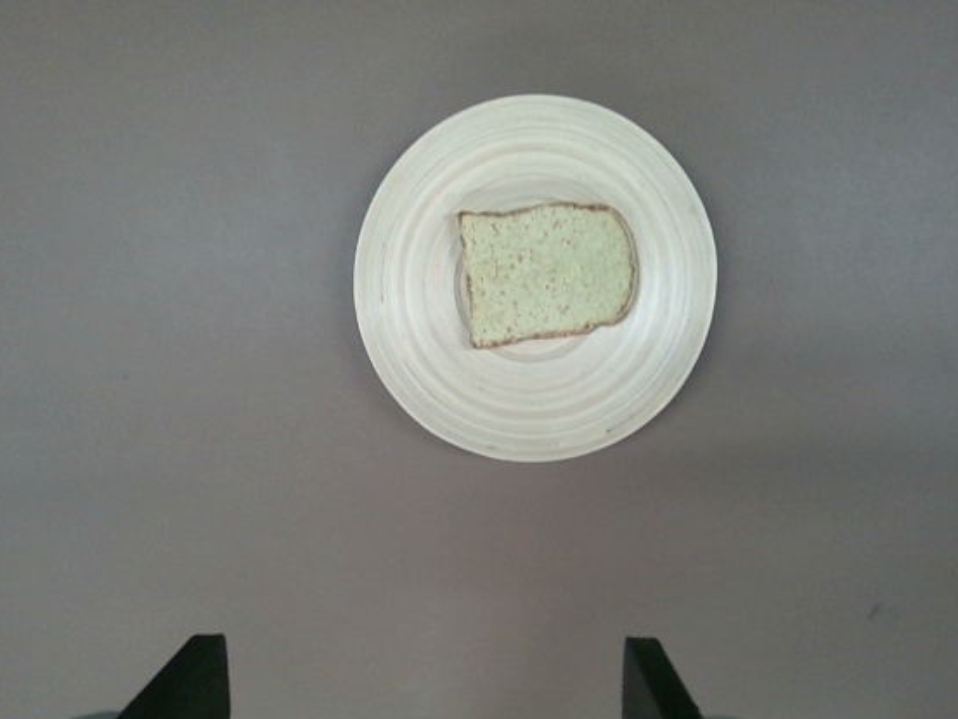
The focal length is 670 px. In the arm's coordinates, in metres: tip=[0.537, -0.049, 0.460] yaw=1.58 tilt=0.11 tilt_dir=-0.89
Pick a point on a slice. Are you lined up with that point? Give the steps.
Slice: at (553, 269)
Spot straight below the gripper: (500, 415)
Error right in the image ≈ 0.046 m
Error up in the image ≈ 0.125 m
Image right, in the arm's axes = (cos(yaw), sin(yaw)) = (cos(1.58), sin(1.58)) = (-0.009, 1.000)
Image up, in the arm's axes = (-sin(yaw), cos(yaw)) = (-1.000, -0.009)
Move = error right × image right + error up × image up = 0.046 × (-0.009, 1.000) + 0.125 × (-1.000, -0.009) = (-0.125, 0.045) m
Goal = tip + move = (0.537, -0.049) + (-0.125, 0.045) = (0.412, -0.004) m
Length of the move = √((-0.125)² + 0.045²) = 0.133 m
Lined up (within 0.02 m)? 0.133 ≥ 0.02, so no
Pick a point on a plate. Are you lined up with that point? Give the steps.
Plate: at (553, 399)
Spot straight below the gripper: (500, 415)
Error right in the image ≈ 0.047 m
Error up in the image ≈ 0.014 m
Image right, in the arm's axes = (cos(yaw), sin(yaw)) = (cos(1.58), sin(1.58)) = (-0.009, 1.000)
Image up, in the arm's axes = (-sin(yaw), cos(yaw)) = (-1.000, -0.009)
Move = error right × image right + error up × image up = 0.047 × (-0.009, 1.000) + 0.014 × (-1.000, -0.009) = (-0.014, 0.047) m
Goal = tip + move = (0.537, -0.049) + (-0.014, 0.047) = (0.523, -0.002) m
Length of the move = √((-0.014)² + 0.047²) = 0.049 m
Lined up (within 0.02 m)? 0.049 ≥ 0.02, so no
